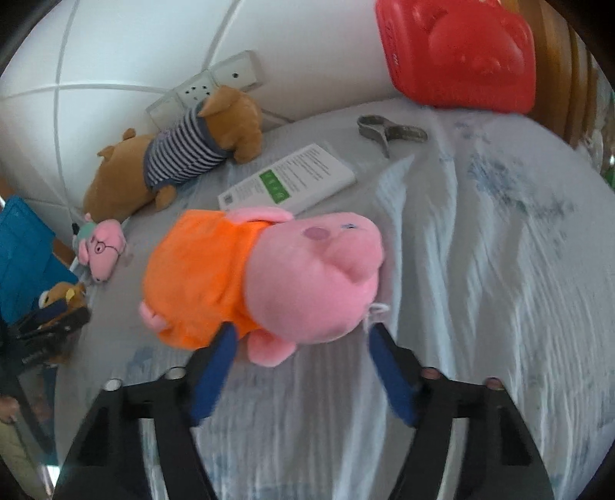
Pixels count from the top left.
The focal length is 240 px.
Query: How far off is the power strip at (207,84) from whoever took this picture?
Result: ~34.2 cm
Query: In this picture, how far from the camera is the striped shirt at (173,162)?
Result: ~33.5 cm
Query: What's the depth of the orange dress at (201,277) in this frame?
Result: ~14.7 cm
